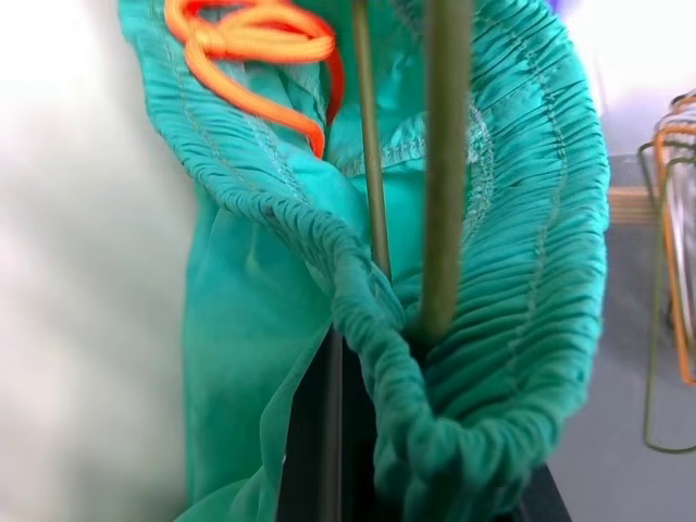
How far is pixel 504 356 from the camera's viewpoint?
2.54 inches

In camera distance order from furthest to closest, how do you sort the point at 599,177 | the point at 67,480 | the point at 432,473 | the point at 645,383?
the point at 645,383 > the point at 67,480 > the point at 599,177 > the point at 432,473

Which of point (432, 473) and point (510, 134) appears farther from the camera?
point (510, 134)

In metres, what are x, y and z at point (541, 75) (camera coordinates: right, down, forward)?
(0.045, -0.042, 0.096)

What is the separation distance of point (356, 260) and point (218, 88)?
0.065 m

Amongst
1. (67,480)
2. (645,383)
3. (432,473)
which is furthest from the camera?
(645,383)

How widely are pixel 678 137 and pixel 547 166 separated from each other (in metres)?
0.374

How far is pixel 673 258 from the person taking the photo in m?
0.408

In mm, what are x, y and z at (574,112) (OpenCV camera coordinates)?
(50, -32, 92)

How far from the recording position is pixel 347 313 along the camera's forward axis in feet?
0.216

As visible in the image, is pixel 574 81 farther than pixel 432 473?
Yes

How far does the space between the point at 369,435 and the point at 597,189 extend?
0.062 metres

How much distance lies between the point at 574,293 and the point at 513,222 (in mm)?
21

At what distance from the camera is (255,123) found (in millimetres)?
110

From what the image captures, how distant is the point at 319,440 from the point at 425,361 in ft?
0.066

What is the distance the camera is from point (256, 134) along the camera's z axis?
0.353ft

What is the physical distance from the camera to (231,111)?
0.107 meters

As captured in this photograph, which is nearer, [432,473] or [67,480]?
[432,473]

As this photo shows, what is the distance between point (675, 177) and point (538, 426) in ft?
1.397

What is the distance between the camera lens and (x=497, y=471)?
5.9cm

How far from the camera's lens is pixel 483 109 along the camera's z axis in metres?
0.103

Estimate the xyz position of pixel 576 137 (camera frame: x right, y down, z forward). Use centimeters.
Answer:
(5.0, -2.6, 9.0)

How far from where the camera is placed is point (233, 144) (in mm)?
102
